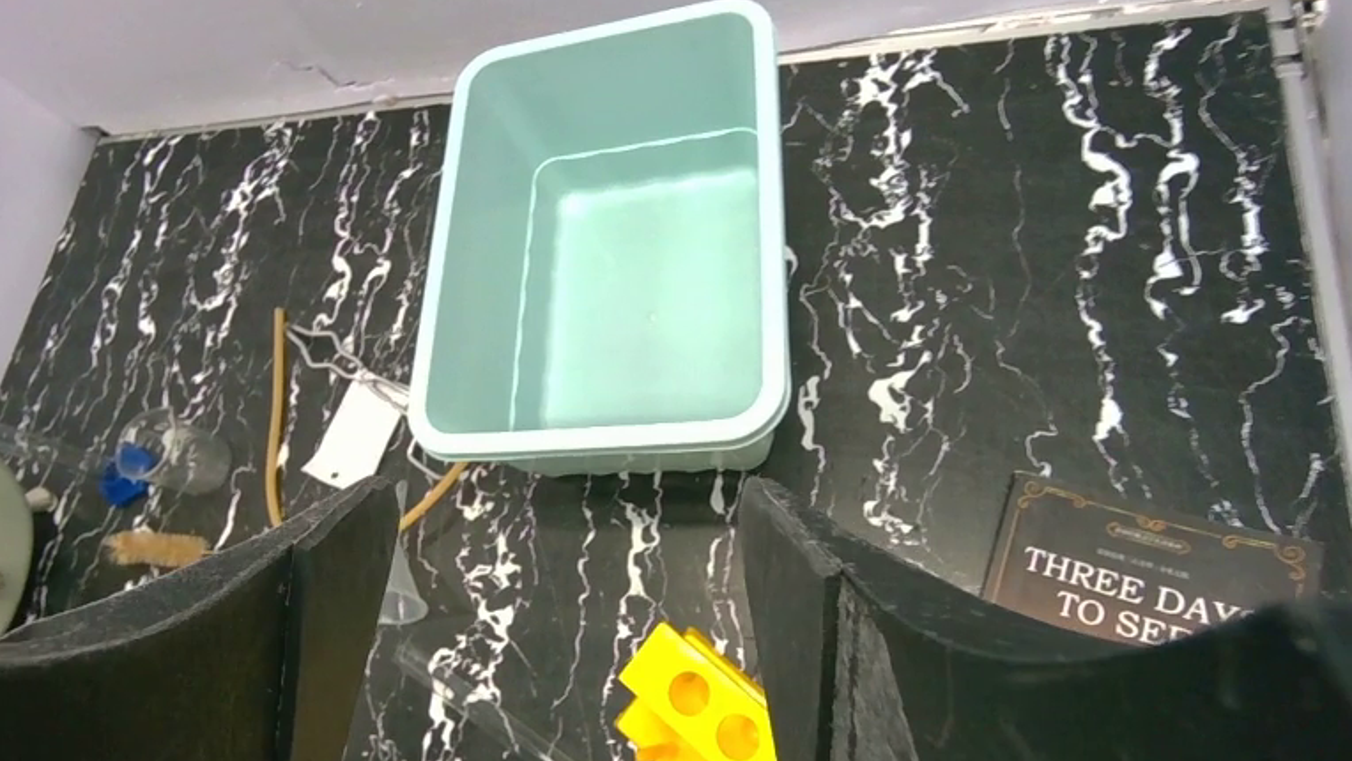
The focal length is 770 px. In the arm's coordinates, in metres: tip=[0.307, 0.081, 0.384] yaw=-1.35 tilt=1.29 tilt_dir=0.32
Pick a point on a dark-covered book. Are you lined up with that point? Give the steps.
Dark-covered book: pixel (1129, 572)
Going straight down, the gripper lands at: (780, 649)
Error right in the picture ≈ 0.197 m
Error up in the picture ≈ 0.032 m
Picture right, in the arm's axes = (cos(yaw), sin(yaw)) = (cos(-1.35), sin(-1.35)) = (0.219, -0.976)
Picture up, in the arm's axes = (-sin(yaw), cos(yaw)) = (0.976, 0.219)
Move = error right × picture right + error up × picture up = 0.197 × (0.219, -0.976) + 0.032 × (0.976, 0.219) = (0.074, -0.185) m
New position = tip + move = (0.307, 0.081) + (0.074, -0.185) = (0.381, -0.104) m
Length of the move = √(0.074² + (-0.185)²) = 0.199 m
Lined up (within 0.02 m)? 0.199 ≥ 0.02, so no
